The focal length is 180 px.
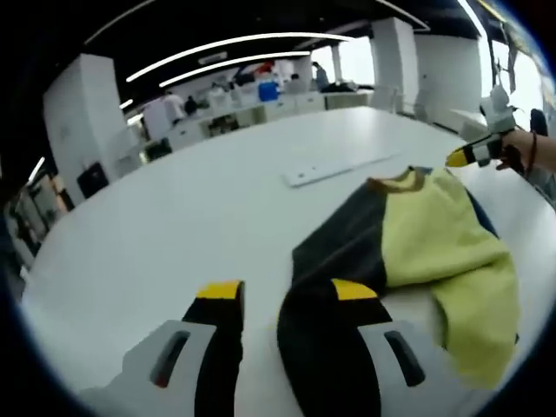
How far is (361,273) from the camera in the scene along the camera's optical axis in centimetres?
14.0

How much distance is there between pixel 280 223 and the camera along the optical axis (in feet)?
0.821

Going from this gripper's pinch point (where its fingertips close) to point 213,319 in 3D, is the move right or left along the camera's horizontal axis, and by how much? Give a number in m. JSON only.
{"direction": "left", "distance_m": 0.029}

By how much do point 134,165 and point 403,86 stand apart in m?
4.999

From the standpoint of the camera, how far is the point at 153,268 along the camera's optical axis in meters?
0.207

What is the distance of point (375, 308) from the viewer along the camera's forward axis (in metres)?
0.064

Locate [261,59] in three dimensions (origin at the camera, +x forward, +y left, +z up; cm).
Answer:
(468.0, 75.5, 480.4)

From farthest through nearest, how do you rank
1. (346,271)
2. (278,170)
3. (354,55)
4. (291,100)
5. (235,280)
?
(354,55), (291,100), (278,170), (235,280), (346,271)

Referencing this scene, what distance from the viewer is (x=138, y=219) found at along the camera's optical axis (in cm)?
32.2

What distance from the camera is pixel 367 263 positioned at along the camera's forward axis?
14.7 cm

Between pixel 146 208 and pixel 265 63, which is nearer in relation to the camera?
pixel 146 208

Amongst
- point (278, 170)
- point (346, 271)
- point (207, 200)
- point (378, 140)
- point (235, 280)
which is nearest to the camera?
point (346, 271)

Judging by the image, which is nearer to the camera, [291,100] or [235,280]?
[235,280]

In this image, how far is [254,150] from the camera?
506mm

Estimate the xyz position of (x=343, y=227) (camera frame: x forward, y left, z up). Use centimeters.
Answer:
(22.2, -7.3, -2.8)

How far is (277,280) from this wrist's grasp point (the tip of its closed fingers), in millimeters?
63

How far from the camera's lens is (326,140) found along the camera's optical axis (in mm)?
495

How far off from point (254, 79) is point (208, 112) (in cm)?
385.5

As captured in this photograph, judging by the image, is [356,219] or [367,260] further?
[356,219]

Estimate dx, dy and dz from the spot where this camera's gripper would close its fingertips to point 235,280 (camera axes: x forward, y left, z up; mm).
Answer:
(62, 51, -32)

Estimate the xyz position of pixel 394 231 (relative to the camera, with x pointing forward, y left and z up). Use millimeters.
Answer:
(169, -116, -28)

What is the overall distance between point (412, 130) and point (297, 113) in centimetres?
177.2

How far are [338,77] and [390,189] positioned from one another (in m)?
5.971

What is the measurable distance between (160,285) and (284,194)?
0.237 m

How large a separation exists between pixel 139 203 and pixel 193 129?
1683 millimetres

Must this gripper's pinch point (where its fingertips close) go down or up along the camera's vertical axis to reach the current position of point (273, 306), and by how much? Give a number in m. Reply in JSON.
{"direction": "down", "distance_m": 0.046}

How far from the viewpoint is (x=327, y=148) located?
43.8cm
